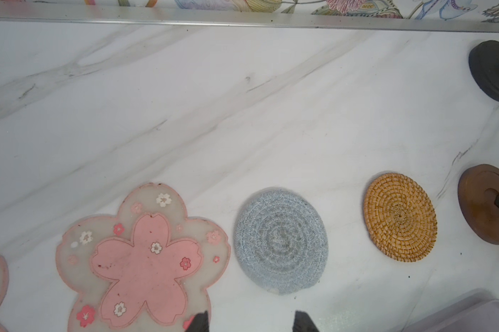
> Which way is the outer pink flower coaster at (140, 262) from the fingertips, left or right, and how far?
left 4.2 inches
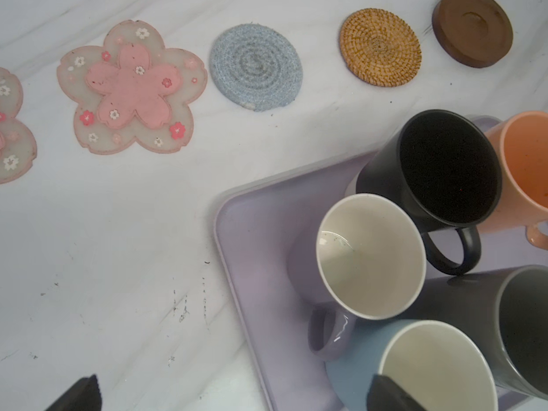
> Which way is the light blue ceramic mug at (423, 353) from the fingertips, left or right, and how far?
right 5.7 inches
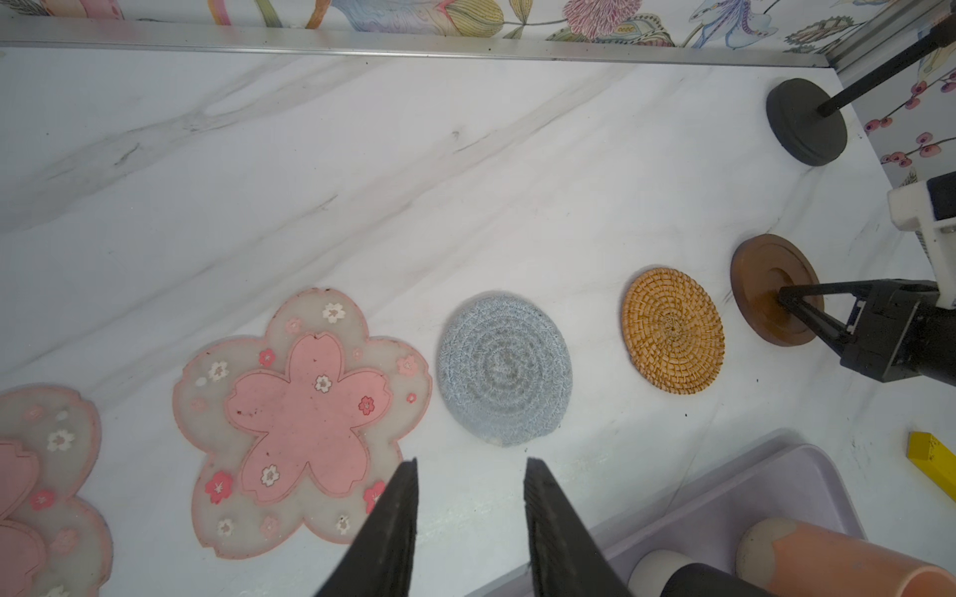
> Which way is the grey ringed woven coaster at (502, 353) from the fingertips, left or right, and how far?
right 0.9 inches
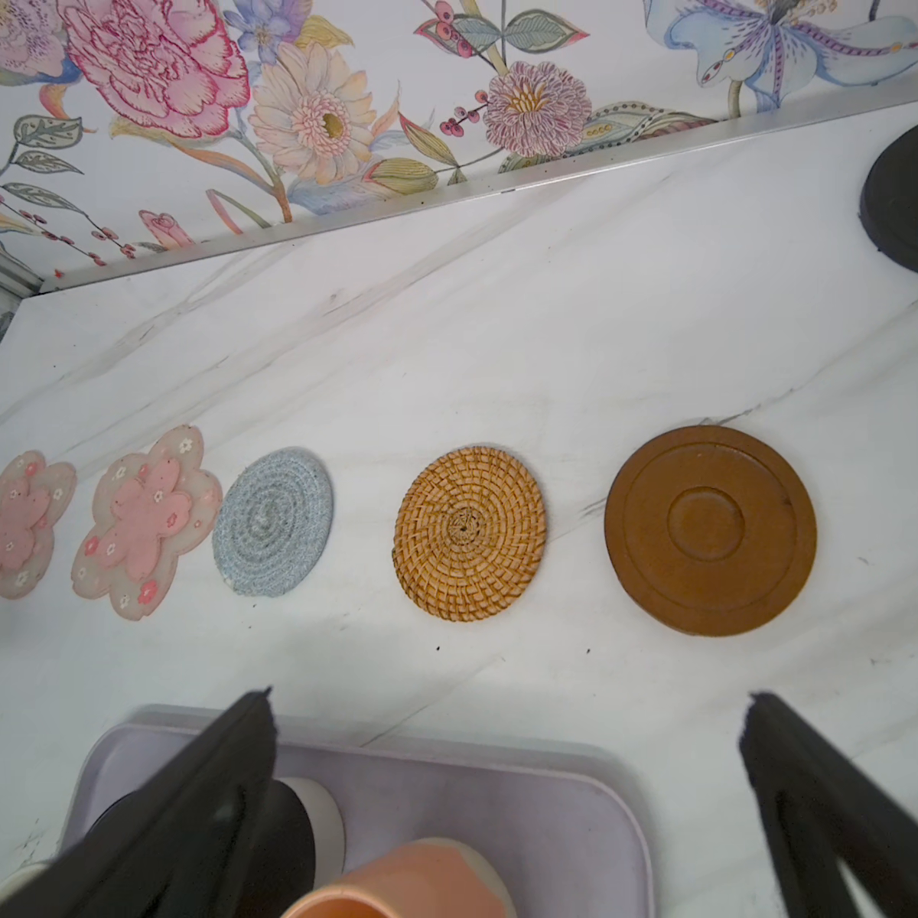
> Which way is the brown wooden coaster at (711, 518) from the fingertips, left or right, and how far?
right 4.4 inches
